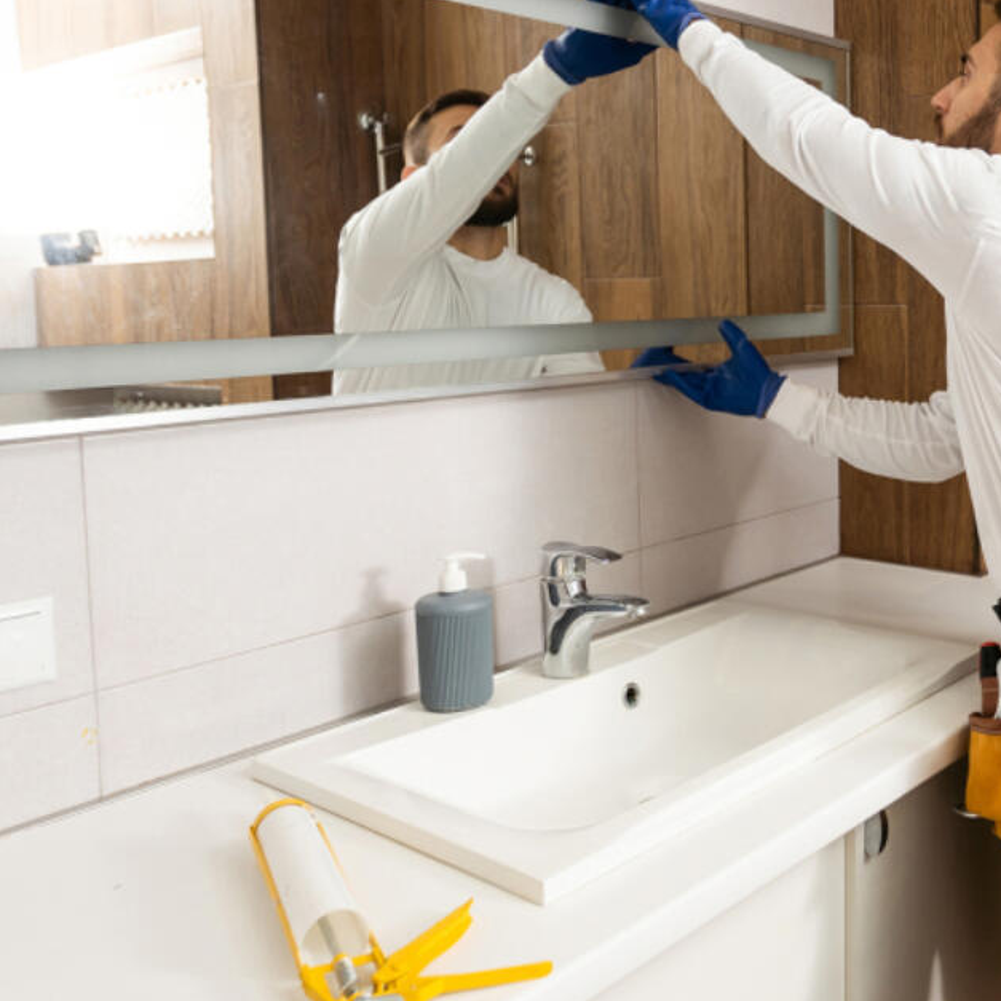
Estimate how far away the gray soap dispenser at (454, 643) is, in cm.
141.2
